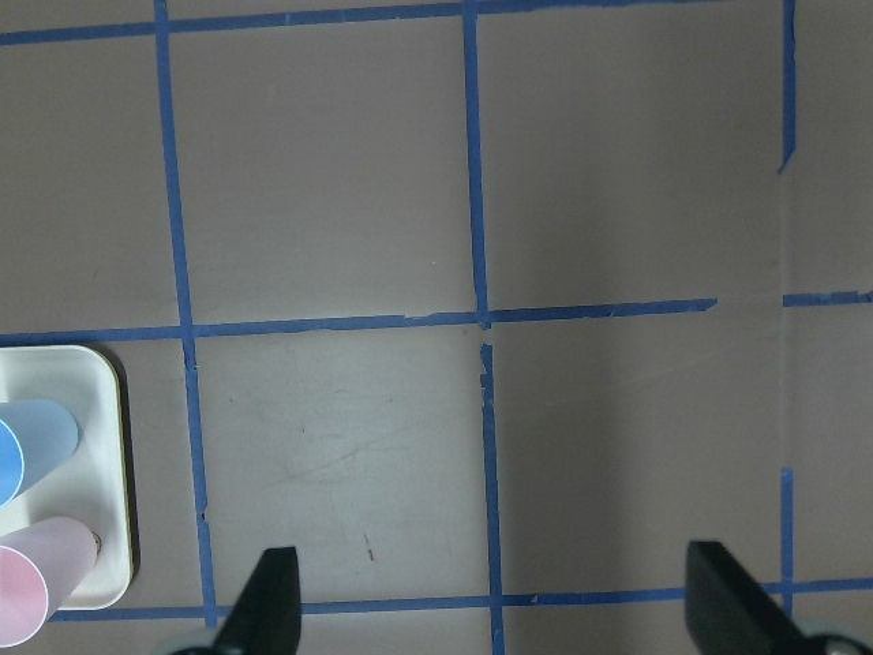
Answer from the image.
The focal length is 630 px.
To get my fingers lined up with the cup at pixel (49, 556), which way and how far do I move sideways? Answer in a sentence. I need to move sideways to line up with the cup at pixel (49, 556), and the move is 11.8 inches to the left.
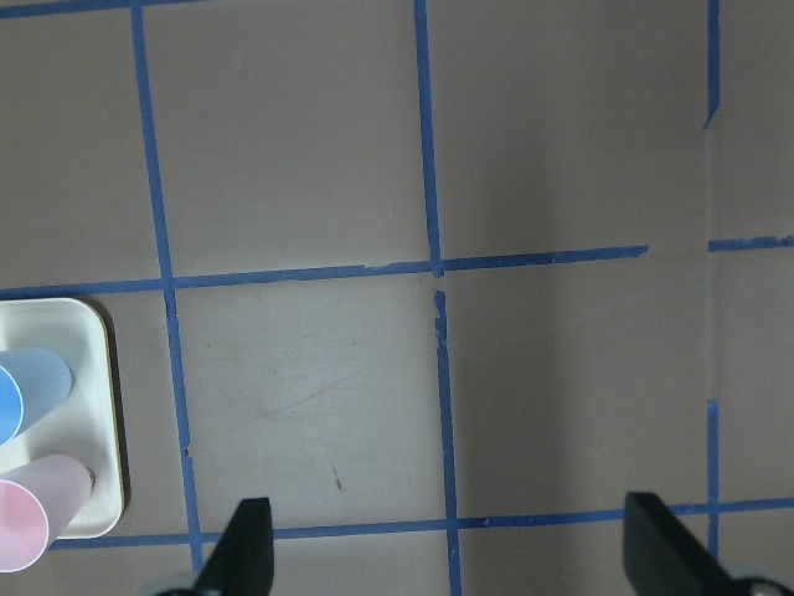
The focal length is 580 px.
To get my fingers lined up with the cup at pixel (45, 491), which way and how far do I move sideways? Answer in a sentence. I need to move sideways to line up with the cup at pixel (45, 491), and the move is 11.8 inches to the left.
